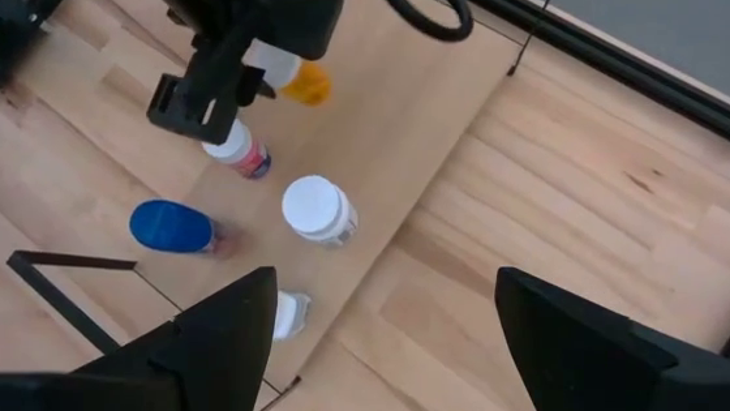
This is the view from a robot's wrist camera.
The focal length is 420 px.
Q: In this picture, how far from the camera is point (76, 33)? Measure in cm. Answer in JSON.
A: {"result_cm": 54.5}
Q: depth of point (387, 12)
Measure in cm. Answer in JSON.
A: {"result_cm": 44.4}
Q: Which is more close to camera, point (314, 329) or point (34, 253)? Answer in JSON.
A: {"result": "point (34, 253)"}
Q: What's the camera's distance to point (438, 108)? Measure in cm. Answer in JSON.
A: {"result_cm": 41.7}
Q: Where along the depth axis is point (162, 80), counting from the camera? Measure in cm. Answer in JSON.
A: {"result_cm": 27.2}
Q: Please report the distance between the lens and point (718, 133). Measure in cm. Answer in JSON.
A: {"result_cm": 42.4}
